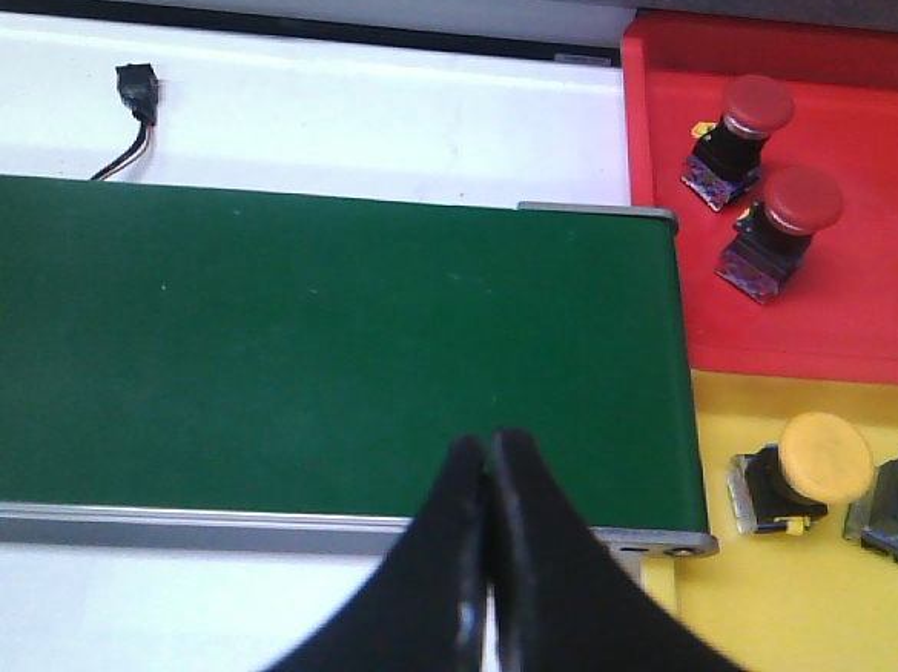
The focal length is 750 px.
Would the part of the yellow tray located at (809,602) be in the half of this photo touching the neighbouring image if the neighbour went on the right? Yes
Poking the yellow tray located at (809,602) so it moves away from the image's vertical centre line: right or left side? Left
